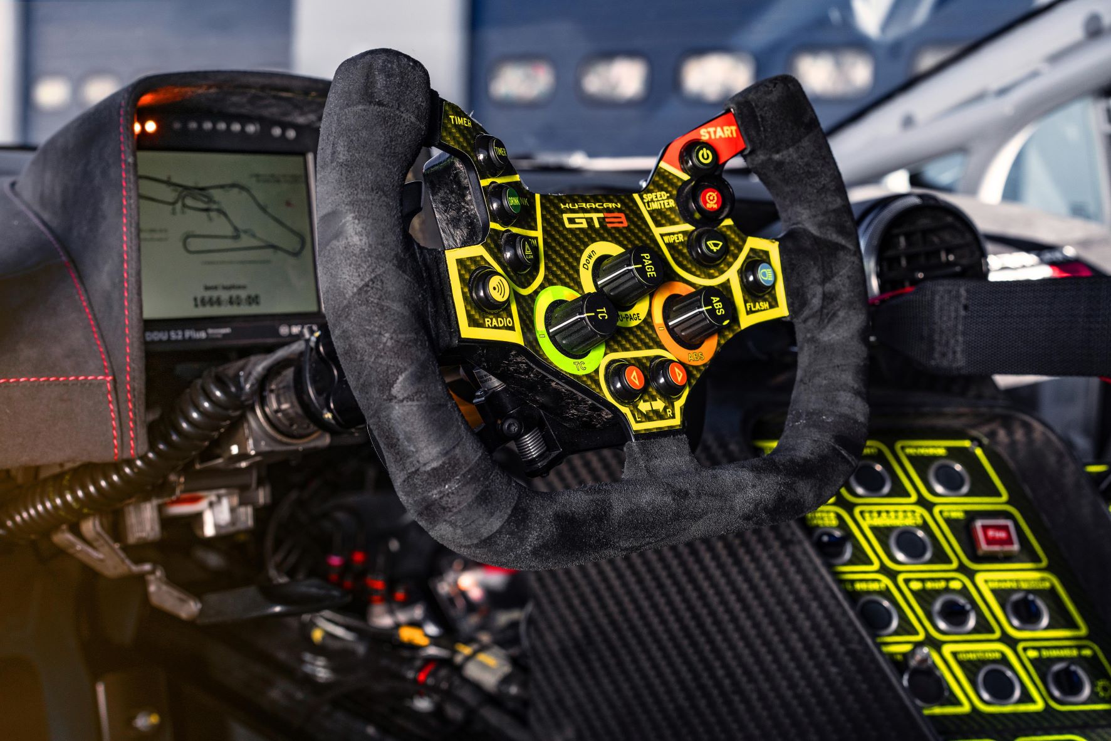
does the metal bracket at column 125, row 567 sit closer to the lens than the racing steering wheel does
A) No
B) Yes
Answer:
A
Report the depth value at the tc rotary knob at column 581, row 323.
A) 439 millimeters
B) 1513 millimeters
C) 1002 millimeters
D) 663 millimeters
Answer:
D
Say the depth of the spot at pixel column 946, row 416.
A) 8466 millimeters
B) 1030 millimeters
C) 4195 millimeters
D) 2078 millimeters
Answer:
B
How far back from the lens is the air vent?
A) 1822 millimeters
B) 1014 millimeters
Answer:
B
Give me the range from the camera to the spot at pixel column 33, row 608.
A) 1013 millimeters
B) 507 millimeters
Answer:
A
